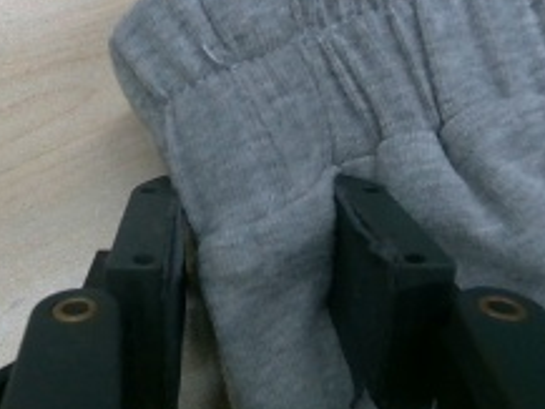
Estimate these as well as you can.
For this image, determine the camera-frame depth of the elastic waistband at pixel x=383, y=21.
The camera is 10.2 cm from the elastic waistband at pixel x=383, y=21.
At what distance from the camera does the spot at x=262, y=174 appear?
It's 8.9 cm away.
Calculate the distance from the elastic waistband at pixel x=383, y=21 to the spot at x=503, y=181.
Roughly 3.6 cm.
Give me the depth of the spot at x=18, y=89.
Looks like 12.2 cm.
